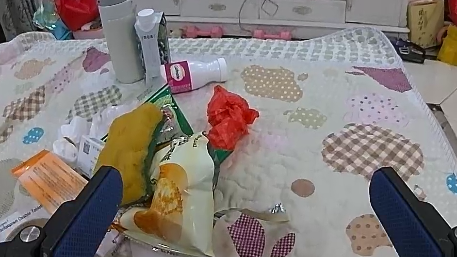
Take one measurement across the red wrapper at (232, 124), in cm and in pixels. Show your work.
Physical span ≈ 5.8 cm
Edge pixels: (206, 111), (248, 132)
Span in the image = √((248 - 206)² + (132 - 111)²) = 47 px
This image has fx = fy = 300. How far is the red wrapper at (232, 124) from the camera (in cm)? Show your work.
Distance = focal length × physical span / span in the image = 300 × 5.8 / 47 = 37.0 cm
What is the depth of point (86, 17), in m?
2.004
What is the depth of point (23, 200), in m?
0.282
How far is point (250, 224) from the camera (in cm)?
27.2
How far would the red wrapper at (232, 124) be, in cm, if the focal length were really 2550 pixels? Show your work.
Distance = focal length × physical span / span in the image = 2550 × 5.8 / 47 = 314.7 cm
